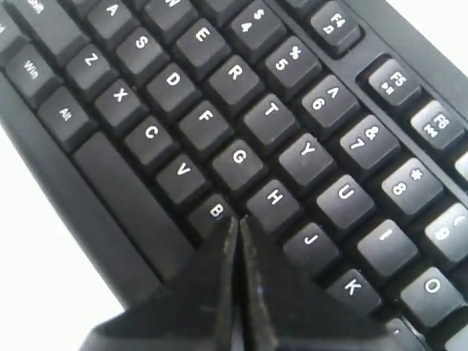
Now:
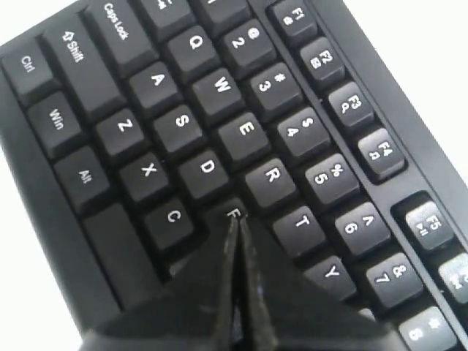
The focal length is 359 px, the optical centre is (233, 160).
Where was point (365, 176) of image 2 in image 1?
[324, 53]
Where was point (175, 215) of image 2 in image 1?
[152, 130]
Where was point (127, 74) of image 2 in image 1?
[85, 13]
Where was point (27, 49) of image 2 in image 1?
out of view
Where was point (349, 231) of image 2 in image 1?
[316, 106]
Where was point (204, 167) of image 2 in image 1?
[169, 80]
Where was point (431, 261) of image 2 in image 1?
[401, 116]
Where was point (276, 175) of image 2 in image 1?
[238, 71]
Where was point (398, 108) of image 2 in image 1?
out of view
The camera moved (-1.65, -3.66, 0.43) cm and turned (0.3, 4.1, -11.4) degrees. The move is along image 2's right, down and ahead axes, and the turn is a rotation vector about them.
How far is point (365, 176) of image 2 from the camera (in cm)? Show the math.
In image 1: (324, 53)
Lens distortion: small
Without the rotation = (324, 53) rotated by (-0.3, -4.1, 11.4) degrees = (316, 74)
Parallax in y = 74 - 176 = -102 px
Pixels from centre = 74 - 160 = -86 px
Depth = (focal length · move down - pixels from centre · move ahead) / parallax = (359 · (-3.66) - (-86) · 0.43) / (-102) = (-1313.94 - (-36.98)) / (-102) = -1276.96 / (-102) = 12.5 cm
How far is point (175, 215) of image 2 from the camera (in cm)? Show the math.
In image 1: (152, 130)
Lens distortion: small
Without the rotation = (152, 130) rotated by (-0.3, -4.1, 11.4) degrees = (132, 113)
Parallax in y = 113 - 215 = -102 px
Pixels from centre = 113 - 160 = -47 px
Depth = (focal length · move down - pixels from centre · move ahead) / parallax = (359 · (-3.66) - (-47) · 0.43) / (-102) = (-1313.94 - (-20.21)) / (-102) = -1293.73 / (-102) = 12.7 cm
